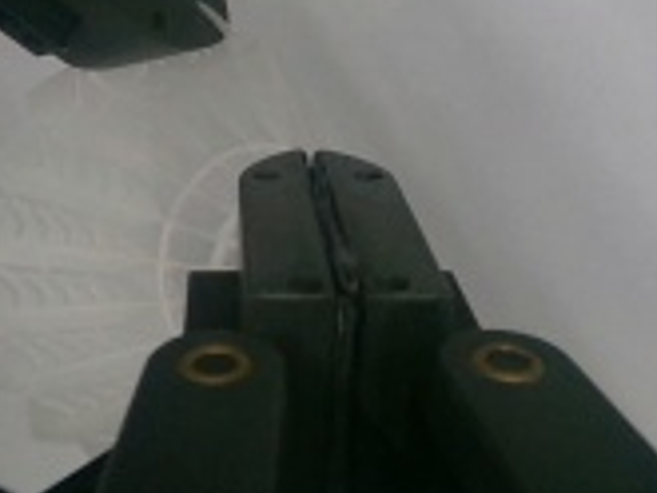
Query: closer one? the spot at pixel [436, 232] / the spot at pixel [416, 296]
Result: spot at pixel [416, 296]
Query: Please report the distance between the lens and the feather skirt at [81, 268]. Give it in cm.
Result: 19.9
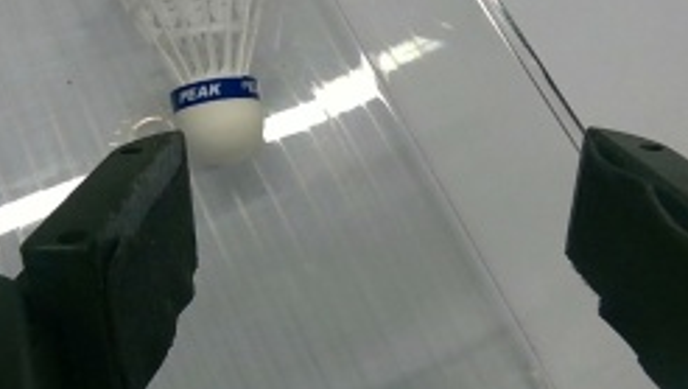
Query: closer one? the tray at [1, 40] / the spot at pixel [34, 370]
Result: spot at pixel [34, 370]
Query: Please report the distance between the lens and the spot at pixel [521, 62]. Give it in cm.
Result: 21.9
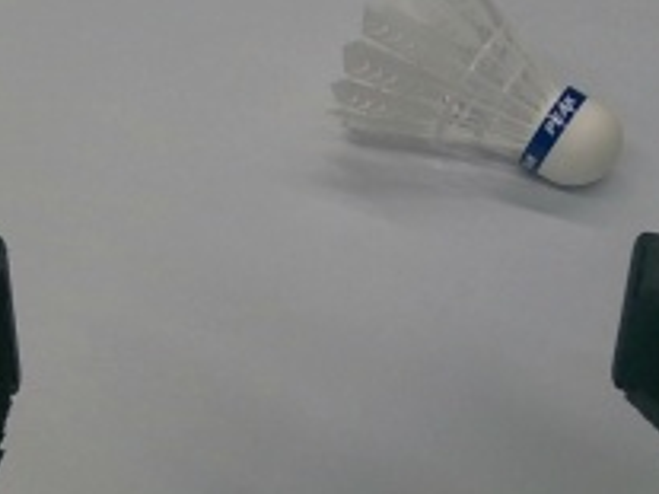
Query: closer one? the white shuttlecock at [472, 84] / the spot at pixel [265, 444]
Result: spot at pixel [265, 444]
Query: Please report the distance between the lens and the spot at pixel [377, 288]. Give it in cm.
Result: 19.9
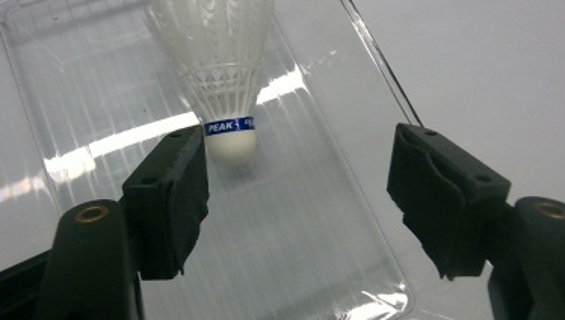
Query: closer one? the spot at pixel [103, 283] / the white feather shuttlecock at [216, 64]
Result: spot at pixel [103, 283]
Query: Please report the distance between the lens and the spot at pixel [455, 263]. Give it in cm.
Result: 8.1
